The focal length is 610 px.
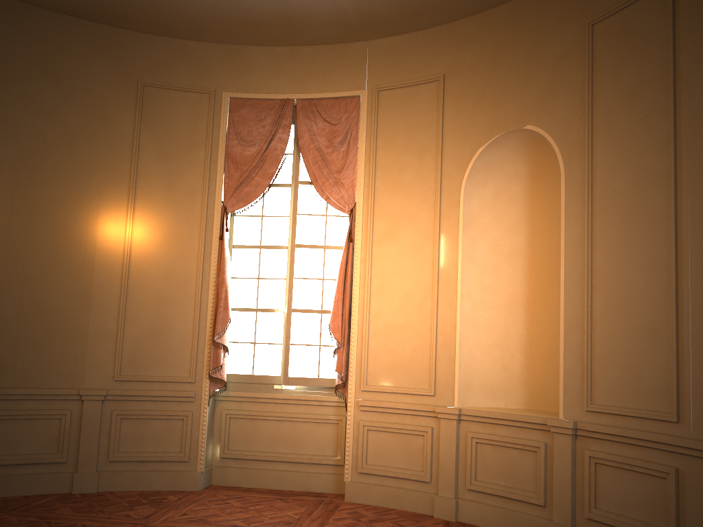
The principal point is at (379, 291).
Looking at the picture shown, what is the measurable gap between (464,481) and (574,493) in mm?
961

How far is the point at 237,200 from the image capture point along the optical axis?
5801mm

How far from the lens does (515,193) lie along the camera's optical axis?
17.4 feet

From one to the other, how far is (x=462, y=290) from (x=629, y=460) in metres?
1.87

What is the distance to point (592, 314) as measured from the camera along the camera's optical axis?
4217mm

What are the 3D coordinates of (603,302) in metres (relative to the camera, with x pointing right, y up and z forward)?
(1.52, -0.08, 4.15)

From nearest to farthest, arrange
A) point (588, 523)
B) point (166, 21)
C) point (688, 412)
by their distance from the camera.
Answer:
point (688, 412), point (588, 523), point (166, 21)

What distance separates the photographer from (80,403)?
5.37 meters

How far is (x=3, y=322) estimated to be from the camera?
5134 mm

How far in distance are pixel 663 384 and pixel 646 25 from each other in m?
2.35

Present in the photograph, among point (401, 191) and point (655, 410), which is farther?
point (401, 191)

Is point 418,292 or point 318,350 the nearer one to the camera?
point 418,292

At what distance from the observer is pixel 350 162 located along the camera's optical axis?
18.7ft

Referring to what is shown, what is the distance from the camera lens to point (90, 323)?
5.44 m

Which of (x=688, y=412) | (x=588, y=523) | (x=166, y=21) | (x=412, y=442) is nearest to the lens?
(x=688, y=412)

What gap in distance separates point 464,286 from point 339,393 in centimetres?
160

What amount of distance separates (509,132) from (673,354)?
7.40 feet

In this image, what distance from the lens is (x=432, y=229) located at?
17.4 feet

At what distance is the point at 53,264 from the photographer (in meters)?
5.35

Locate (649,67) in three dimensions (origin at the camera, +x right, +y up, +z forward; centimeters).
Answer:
(176, 147, 398)

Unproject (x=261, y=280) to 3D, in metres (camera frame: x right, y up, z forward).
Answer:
(-1.16, 0.11, 5.95)

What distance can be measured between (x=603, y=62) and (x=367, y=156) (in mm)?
2190

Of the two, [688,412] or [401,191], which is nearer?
[688,412]
